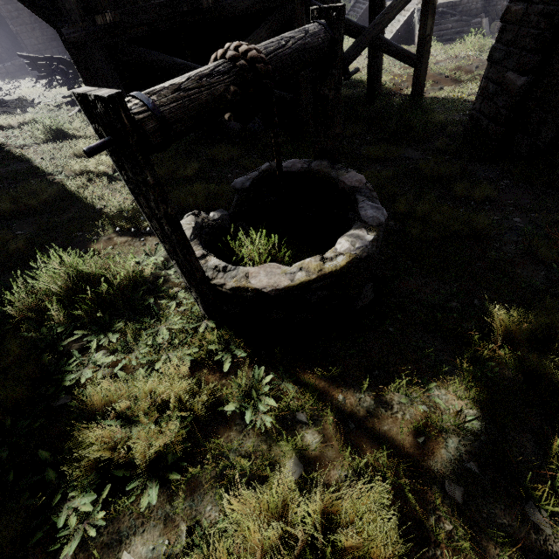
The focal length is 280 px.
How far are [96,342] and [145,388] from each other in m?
0.72

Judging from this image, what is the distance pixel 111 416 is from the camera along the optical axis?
181cm

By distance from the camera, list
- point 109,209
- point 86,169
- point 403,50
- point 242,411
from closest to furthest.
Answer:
1. point 242,411
2. point 109,209
3. point 86,169
4. point 403,50

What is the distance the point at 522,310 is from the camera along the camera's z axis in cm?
248

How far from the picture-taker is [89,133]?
7762mm

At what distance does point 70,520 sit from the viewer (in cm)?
139

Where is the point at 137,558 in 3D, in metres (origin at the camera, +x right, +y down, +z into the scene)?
(-0.68, 1.34, 1.34)

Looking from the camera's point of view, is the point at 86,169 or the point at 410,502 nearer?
the point at 410,502

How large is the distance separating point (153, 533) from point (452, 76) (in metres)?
18.1

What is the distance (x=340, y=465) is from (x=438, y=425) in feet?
2.42

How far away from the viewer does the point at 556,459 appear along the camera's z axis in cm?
159

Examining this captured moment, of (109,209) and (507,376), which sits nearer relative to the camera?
(507,376)

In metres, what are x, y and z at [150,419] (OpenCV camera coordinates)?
(-0.82, 0.89, 1.78)

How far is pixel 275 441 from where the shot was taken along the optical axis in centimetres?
176

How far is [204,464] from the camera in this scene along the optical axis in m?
1.66

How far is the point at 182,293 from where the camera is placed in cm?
276

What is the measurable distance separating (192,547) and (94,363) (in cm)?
142

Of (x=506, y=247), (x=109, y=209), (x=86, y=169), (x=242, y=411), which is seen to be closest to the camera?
(x=242, y=411)

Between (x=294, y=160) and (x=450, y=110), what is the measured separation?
10207 millimetres

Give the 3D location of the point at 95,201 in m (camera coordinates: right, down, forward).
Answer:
(-2.98, -1.27, 4.53)

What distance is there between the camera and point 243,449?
172 cm

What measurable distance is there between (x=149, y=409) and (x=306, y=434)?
1.05 metres

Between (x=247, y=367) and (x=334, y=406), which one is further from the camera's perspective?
(x=247, y=367)
